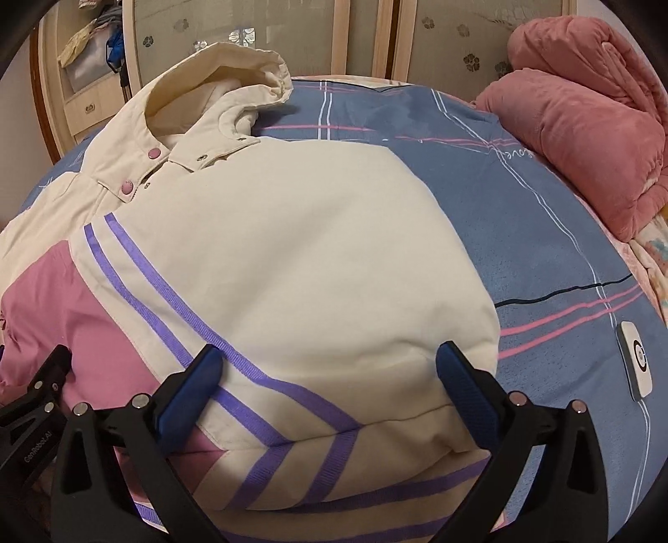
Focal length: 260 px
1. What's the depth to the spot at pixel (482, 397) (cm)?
Around 6.7 centimeters.
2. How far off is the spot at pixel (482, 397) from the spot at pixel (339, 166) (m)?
Around 0.142 meters.
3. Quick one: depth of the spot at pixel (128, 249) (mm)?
Around 116 millimeters.
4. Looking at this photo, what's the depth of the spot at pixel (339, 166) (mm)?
Around 150 millimeters.
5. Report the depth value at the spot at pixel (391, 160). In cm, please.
Around 16.3 centimeters.
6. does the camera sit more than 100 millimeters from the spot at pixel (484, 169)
Yep.
